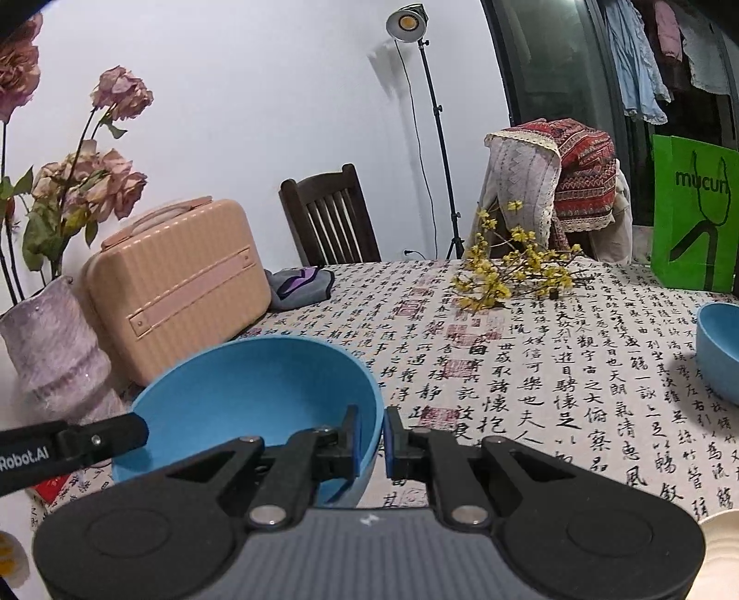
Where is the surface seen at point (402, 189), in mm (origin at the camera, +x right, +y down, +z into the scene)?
(164, -766, 1709)

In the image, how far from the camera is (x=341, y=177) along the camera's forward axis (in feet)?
3.80

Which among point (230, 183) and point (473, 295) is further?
point (230, 183)

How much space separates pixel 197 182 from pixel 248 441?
779 mm

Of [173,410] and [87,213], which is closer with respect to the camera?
[173,410]

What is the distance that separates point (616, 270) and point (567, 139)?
586 mm

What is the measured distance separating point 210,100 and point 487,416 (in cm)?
89.6

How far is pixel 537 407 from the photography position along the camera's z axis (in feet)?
1.04

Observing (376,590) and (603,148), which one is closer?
(376,590)

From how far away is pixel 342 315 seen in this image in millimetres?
594

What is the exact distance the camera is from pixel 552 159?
832 millimetres

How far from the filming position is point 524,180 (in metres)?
0.91

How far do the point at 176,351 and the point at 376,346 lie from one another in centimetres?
31.1

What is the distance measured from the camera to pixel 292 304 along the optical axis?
2.157 feet

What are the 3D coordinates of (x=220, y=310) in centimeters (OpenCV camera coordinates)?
(-25.7, -3.8, 54.4)

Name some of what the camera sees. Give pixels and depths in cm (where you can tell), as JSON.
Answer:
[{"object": "green bag", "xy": [693, 217]}, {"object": "lamp stand", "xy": [443, 141], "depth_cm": 153.6}, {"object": "white plate", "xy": [723, 549]}, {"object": "calligraphy tablecloth", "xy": [554, 369], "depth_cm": 36.1}]

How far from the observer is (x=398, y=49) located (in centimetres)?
134.7

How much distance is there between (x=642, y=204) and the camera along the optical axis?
6.318 feet
